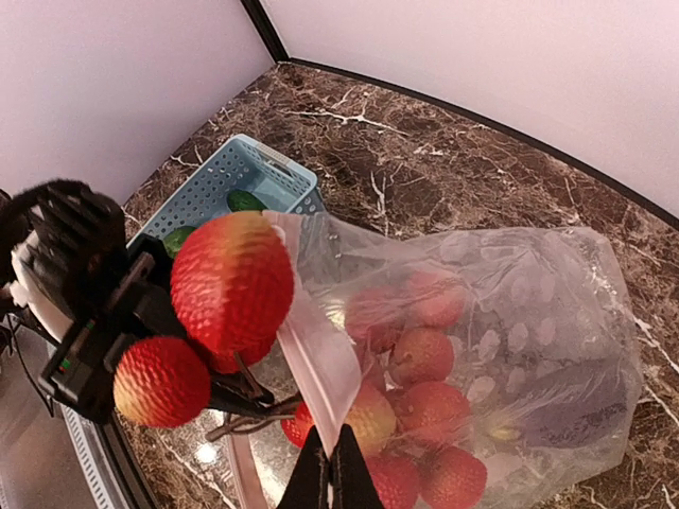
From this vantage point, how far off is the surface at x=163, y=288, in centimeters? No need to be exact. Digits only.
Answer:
17
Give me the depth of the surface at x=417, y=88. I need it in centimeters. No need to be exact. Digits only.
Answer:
58
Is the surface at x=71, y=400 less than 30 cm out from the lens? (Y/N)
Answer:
Y
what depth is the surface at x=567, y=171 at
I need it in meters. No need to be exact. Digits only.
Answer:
0.40
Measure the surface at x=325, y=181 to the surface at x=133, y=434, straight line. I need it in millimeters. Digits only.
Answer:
470
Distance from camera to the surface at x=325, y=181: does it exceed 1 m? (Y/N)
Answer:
N
